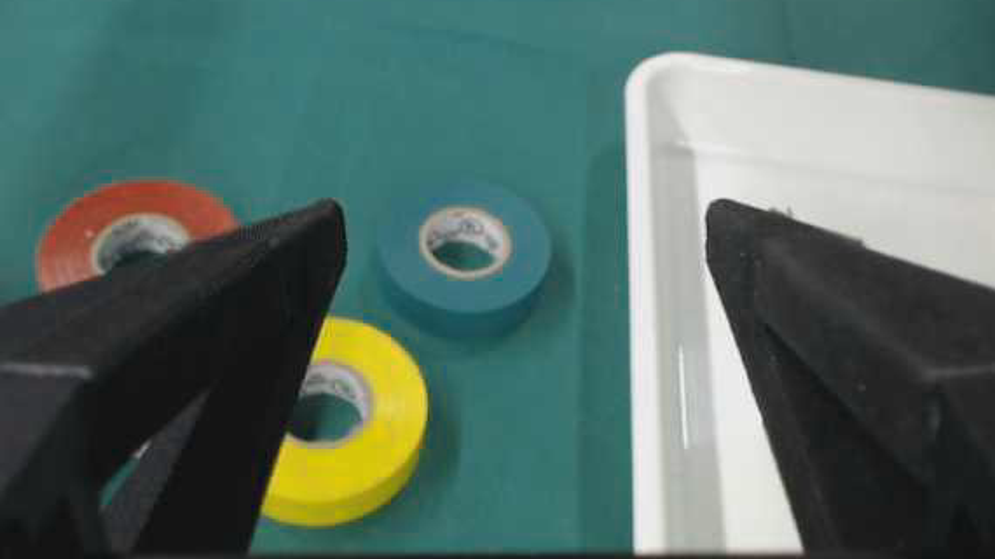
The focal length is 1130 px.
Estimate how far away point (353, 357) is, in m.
0.408
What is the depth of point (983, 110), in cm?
53.1
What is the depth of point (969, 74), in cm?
61.7
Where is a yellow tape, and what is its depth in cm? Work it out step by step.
Pixel: (327, 483)
Opposite edges: (324, 525), (389, 337)
Apparent size = √((389 - 324)² + (525 - 337)²) = 199 px
True size ≈ 7.1 cm
Distance = focal length × true size / apparent size = 1130 × 7.1 / 199 = 40.3 cm
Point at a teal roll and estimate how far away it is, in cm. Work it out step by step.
Pixel: (463, 248)
Opposite edges: (388, 292), (546, 232)
Apparent size = √((546 - 388)² + (292 - 232)²) = 169 px
True size ≈ 7.0 cm
Distance = focal length × true size / apparent size = 1130 × 7.0 / 169 = 46.8 cm
